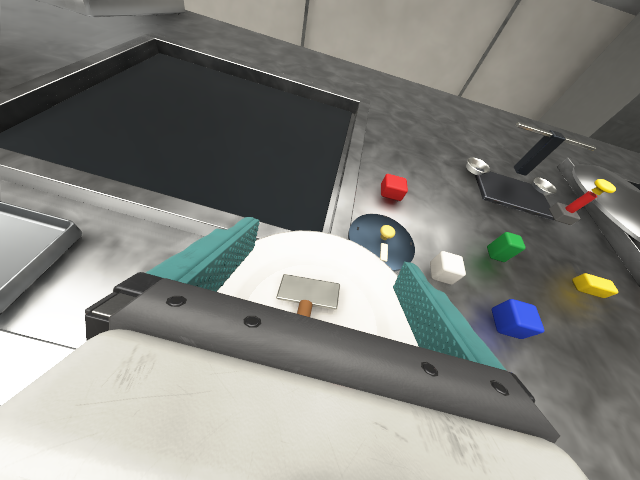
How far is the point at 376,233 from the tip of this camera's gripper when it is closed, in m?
0.204

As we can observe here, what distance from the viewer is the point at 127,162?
408 mm

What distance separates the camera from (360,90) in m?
0.796

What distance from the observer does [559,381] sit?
1.123 feet

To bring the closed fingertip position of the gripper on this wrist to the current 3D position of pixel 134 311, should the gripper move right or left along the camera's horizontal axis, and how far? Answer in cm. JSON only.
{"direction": "left", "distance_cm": 5.0}

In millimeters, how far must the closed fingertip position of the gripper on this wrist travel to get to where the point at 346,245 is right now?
171

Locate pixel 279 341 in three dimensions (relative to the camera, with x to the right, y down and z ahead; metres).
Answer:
(-0.010, 0.026, 0.062)

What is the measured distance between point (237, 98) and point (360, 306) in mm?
577

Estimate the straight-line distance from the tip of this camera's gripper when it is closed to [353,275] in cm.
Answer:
15.4

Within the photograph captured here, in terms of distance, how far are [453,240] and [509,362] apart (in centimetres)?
21.1

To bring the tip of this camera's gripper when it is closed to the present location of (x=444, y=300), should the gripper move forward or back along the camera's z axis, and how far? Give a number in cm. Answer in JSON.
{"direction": "back", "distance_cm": 4.8}

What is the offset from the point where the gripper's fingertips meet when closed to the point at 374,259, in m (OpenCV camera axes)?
(0.070, 0.016, 0.157)

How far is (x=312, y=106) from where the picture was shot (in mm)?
651

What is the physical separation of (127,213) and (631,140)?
2907 mm

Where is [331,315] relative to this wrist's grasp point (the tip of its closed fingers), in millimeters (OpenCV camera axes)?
(7, 79, 108)

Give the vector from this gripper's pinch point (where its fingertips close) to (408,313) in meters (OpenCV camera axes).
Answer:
(0.049, 0.035, -0.033)

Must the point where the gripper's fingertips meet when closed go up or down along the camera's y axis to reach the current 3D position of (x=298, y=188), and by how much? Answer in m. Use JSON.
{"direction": "up", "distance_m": 0.107}

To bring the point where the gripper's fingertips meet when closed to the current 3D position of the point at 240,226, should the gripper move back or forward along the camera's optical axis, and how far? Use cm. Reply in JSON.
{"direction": "back", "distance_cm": 3.0}

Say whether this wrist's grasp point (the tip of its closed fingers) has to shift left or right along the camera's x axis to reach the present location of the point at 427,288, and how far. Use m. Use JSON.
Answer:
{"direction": "right", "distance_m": 0.058}

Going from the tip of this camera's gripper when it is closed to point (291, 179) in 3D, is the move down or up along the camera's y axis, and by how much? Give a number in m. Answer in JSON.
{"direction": "up", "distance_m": 0.126}
